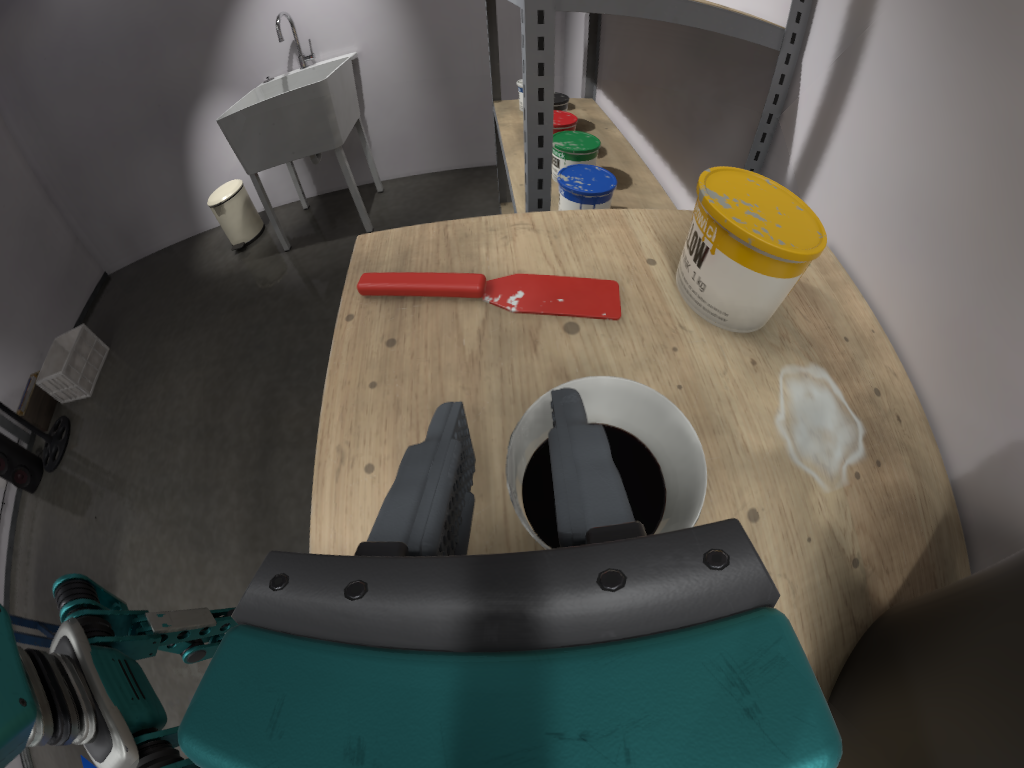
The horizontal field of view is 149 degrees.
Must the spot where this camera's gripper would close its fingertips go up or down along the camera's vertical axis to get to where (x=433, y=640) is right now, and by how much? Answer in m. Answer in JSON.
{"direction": "down", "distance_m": 0.021}

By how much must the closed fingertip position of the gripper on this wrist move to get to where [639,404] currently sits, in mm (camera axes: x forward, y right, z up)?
(51, 69, 6)

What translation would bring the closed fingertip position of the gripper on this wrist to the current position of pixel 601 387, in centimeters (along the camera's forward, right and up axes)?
(5.0, 4.7, 1.5)

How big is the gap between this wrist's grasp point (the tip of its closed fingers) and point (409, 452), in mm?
47

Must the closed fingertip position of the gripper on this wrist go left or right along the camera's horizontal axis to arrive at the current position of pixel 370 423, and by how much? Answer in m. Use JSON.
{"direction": "left", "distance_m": 0.115}

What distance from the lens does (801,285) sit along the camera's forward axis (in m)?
0.37

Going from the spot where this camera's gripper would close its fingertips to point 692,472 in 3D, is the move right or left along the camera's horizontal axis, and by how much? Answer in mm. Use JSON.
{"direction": "right", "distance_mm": 91}

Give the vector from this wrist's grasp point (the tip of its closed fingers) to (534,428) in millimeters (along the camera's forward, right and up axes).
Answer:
(52, 12, -7)

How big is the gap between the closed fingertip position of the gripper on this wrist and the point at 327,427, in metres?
0.22

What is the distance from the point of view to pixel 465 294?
0.36 metres

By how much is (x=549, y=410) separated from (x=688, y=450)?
0.248ft

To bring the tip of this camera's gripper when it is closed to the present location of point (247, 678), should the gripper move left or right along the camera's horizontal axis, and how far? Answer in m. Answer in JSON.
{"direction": "left", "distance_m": 0.041}

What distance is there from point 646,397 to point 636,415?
18 millimetres

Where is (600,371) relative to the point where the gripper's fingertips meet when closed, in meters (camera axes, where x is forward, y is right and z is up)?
(0.169, 0.074, 0.027)

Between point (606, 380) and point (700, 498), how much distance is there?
0.08 meters

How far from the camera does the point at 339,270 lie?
1715 millimetres

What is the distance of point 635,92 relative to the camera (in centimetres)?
93.5

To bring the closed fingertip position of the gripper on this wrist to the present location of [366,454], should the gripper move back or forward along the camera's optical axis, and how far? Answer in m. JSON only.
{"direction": "forward", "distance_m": 0.138}

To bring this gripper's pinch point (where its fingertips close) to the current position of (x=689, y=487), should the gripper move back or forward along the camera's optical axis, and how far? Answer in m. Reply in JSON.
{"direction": "forward", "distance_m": 0.027}

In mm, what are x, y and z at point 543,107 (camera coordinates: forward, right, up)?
(447, 43, 379)
